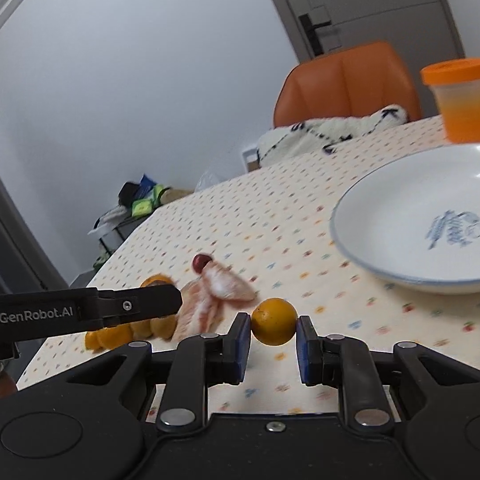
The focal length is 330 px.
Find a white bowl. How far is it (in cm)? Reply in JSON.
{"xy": [467, 218], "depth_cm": 24.6}
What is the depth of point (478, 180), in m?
0.27
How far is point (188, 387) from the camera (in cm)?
6.8
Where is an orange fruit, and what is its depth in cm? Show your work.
Location: (275, 316)
Edges: (269, 345), (277, 298)
Apparent size = sqrt((277 - 269)**2 + (345 - 298)**2) = 48 px
Real size ~ 2.0 cm
Distance from the camera = focal length * real size / apparent size = 330 * 2.0 / 48 = 13.8 cm
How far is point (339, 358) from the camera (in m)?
0.10
